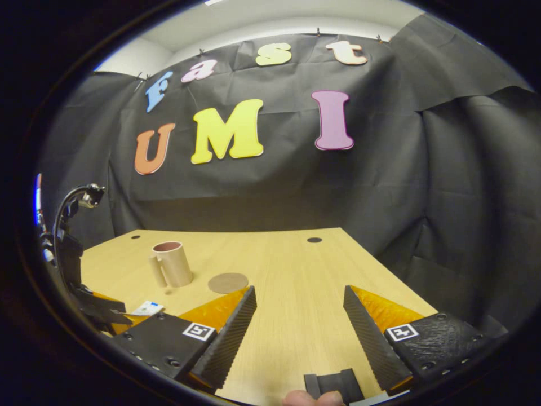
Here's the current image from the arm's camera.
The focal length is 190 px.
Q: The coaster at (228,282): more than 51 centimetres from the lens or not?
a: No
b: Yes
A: a
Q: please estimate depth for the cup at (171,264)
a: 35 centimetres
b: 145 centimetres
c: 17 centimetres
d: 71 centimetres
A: a
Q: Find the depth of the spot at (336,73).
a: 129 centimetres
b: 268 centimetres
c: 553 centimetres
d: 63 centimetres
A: d
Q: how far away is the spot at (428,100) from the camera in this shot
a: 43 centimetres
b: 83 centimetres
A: a
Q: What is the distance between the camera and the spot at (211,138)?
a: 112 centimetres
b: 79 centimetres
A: b
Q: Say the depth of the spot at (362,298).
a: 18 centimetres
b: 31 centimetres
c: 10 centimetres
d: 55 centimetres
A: c
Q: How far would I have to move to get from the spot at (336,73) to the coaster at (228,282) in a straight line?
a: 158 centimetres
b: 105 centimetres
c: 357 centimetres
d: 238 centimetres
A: b
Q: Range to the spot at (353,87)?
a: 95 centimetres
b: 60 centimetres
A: b
